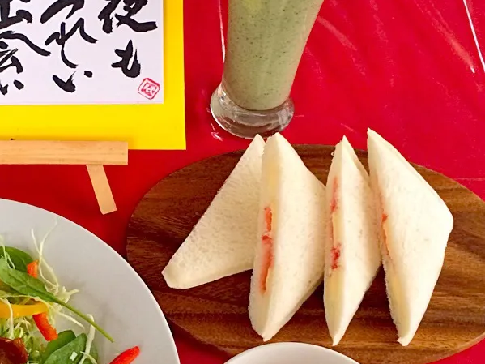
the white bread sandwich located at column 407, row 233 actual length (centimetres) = 13.6
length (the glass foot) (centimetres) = 5.8
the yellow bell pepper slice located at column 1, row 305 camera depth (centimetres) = 66.7
